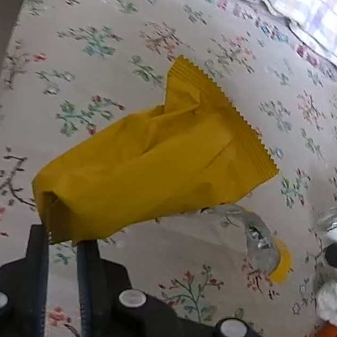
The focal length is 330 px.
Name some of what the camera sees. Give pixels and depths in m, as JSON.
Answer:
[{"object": "floral bedsheet", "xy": [119, 41], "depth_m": 0.279}, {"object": "yellow snack bag", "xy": [154, 172], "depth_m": 0.116}]

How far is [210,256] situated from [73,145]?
0.120 meters

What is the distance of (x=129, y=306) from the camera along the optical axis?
7.5 cm

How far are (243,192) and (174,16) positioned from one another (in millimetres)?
252

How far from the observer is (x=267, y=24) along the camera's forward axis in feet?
1.364

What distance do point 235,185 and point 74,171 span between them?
7.3 cm

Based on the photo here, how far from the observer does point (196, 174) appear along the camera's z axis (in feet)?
0.419

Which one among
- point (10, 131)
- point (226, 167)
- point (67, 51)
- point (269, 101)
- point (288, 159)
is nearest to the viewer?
point (226, 167)

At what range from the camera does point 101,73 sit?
0.251 m

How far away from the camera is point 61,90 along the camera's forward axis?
8.89 inches

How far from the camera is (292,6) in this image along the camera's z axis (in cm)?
36.9

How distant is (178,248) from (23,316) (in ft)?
0.493

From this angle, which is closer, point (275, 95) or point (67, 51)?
point (67, 51)

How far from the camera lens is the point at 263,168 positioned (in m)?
0.154

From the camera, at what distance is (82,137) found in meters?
0.216

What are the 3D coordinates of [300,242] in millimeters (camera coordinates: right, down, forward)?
(119, 63, 270)

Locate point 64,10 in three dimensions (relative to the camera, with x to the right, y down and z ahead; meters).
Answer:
(-0.087, -0.145, 0.269)

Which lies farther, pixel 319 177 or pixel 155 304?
pixel 319 177
